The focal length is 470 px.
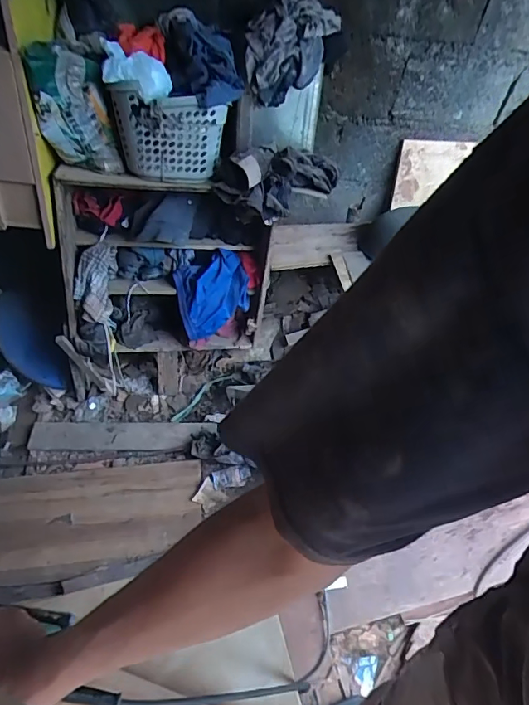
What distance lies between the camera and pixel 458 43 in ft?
4.708

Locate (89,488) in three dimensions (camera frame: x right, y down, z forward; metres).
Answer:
(-0.554, 0.430, 1.501)

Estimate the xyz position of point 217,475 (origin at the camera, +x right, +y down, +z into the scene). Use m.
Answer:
(-0.151, 0.397, 1.524)

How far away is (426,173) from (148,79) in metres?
1.059

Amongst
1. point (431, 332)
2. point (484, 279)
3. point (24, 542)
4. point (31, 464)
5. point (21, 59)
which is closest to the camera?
point (484, 279)

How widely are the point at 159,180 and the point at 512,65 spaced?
1178 mm

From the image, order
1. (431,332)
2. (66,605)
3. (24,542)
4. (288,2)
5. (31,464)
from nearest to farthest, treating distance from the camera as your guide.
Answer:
(431,332) < (66,605) < (288,2) < (24,542) < (31,464)

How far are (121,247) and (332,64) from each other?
836 millimetres

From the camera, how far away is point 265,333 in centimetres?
175.8

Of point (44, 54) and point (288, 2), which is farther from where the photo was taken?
point (288, 2)

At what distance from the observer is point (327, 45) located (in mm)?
1257

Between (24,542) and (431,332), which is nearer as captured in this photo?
(431,332)

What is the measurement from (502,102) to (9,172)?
1531 mm

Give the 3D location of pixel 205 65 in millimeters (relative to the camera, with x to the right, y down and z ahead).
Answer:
(-148, -717, 1183)

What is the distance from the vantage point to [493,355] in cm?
17.5

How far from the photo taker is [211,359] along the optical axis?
5.766ft

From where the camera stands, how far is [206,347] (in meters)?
1.617

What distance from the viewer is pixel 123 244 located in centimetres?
148.9

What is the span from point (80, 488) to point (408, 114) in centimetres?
163.1

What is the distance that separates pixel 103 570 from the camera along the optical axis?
4.391 ft

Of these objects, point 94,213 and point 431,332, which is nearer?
point 431,332

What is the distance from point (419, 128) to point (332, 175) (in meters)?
0.497

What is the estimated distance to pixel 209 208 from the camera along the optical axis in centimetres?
143.2
